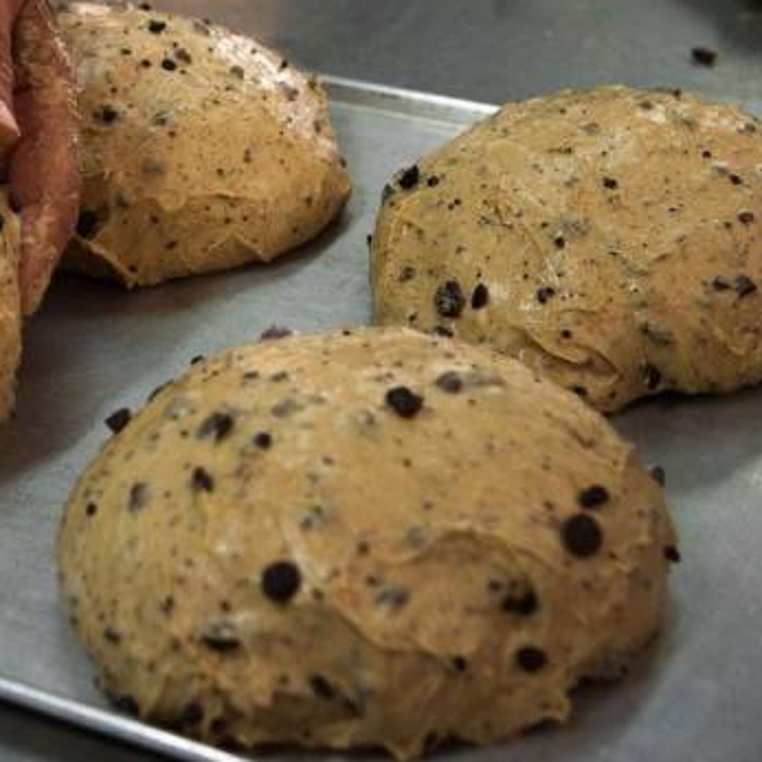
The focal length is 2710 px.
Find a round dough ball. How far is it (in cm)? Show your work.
Position in the image: (361, 545)
Opposite edges: (58, 558), (673, 536)
Size in the image = sqrt((673 - 58)^2 + (558 - 536)^2) = 615 px
Real size: about 19.5 cm
Distance = focal length * real size / size in the image = 2710 * 19.5 / 615 = 85.9 cm
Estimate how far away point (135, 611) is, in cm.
87.1
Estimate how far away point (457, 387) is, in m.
0.889
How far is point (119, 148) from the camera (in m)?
1.095
